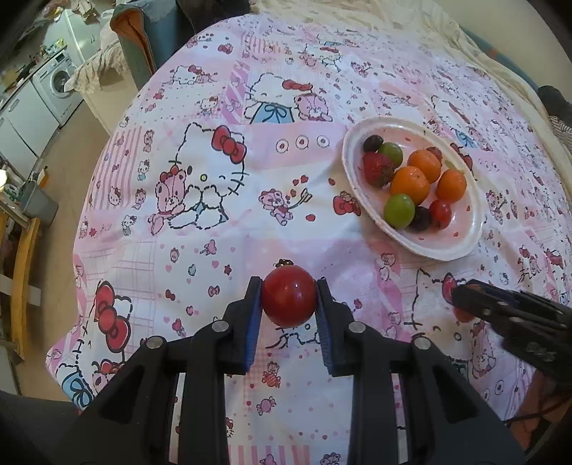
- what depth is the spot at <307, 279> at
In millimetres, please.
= 110
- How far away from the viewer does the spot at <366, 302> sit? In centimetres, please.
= 16.9
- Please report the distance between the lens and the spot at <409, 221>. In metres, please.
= 0.187
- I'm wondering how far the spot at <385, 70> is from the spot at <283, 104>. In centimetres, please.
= 28.9
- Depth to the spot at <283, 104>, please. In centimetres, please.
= 24.8
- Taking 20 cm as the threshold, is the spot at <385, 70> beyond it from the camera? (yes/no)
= Yes.
